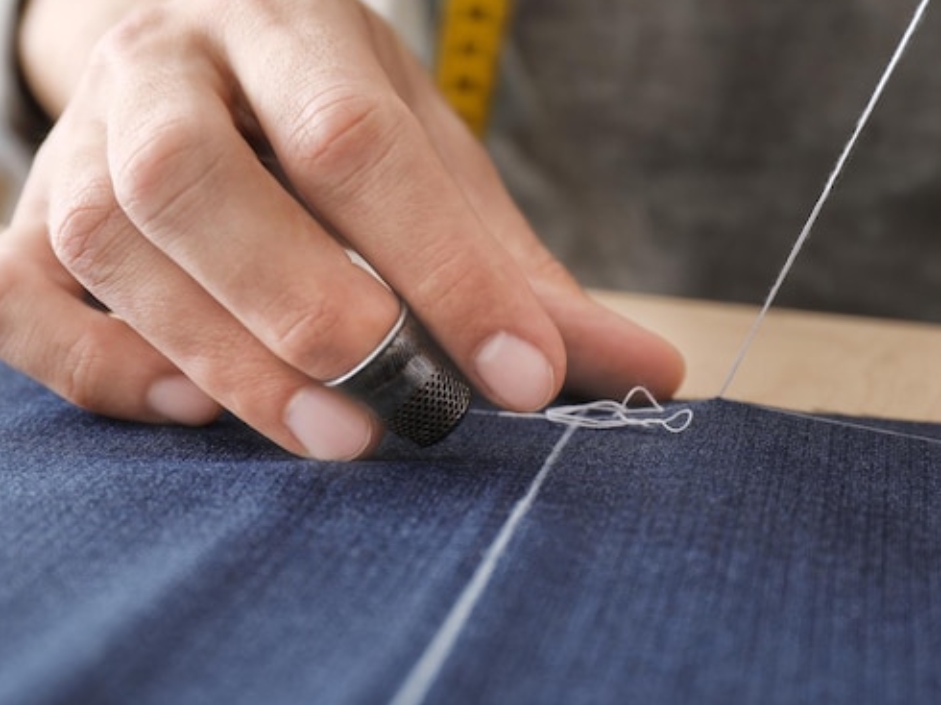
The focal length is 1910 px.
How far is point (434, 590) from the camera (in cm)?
26.5
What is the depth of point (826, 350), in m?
0.39
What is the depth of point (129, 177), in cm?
31.2
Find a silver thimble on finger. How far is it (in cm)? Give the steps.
Location: (410, 385)
Edges: (373, 350), (454, 427)
Apparent span = √((454 - 373)² + (427 - 350)²) = 112 px
Actual span ≈ 1.8 cm
Distance = focal length × actual span / apparent span = 1910 × 1.8 / 112 = 30.7 cm
